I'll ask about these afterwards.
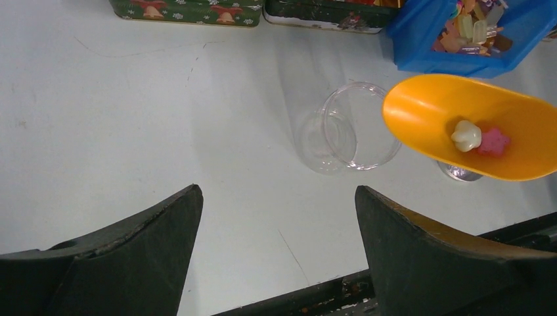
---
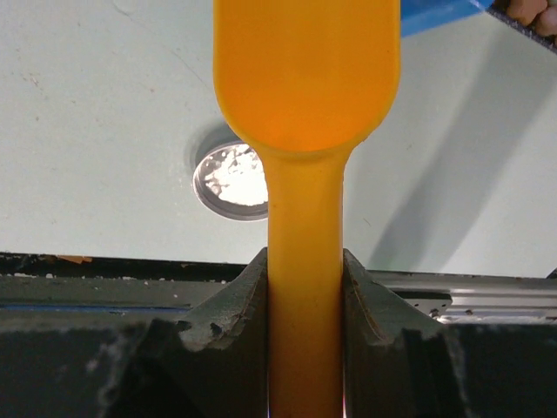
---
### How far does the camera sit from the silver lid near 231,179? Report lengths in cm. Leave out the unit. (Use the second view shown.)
32.8

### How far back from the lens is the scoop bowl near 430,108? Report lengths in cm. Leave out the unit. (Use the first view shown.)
21.2

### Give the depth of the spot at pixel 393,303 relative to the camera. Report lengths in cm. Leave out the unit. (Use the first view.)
9.9

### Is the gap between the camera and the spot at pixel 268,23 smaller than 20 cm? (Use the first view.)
No.

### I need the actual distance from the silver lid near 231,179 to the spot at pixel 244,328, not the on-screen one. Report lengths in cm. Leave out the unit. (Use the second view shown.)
25.7

